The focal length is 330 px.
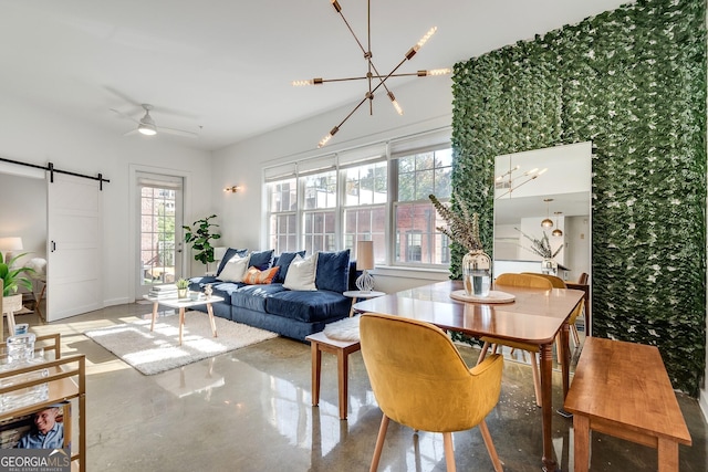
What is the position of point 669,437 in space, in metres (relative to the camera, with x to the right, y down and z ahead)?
(1.02, 0.65, 1.06)

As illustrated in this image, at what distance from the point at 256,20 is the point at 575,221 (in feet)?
10.4

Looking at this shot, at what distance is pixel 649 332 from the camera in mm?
2482

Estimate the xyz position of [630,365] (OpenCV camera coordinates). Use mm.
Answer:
(1368, 642, 1630)

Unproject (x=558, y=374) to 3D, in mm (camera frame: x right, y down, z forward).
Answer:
(1683, 1140, 2711)

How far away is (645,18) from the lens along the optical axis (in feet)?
8.15

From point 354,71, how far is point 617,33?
2298mm

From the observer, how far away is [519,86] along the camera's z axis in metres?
3.07

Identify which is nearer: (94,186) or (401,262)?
(401,262)

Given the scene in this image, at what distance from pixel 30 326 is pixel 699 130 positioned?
7125mm

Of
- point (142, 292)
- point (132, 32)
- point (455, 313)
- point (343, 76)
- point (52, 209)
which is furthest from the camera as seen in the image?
point (142, 292)

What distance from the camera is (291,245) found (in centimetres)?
548

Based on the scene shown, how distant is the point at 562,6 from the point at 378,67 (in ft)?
5.44

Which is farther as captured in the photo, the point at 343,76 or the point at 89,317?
the point at 89,317

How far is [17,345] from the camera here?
1.25m

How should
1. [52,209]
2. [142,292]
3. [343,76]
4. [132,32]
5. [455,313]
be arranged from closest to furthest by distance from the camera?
1. [455,313]
2. [132,32]
3. [343,76]
4. [52,209]
5. [142,292]

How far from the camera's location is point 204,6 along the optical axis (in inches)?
100.0

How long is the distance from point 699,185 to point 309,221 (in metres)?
4.27

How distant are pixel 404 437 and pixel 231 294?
3093mm

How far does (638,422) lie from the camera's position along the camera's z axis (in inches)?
44.5

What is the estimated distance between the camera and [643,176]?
8.21 feet

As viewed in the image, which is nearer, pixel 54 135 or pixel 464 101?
pixel 464 101

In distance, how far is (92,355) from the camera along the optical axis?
315 centimetres
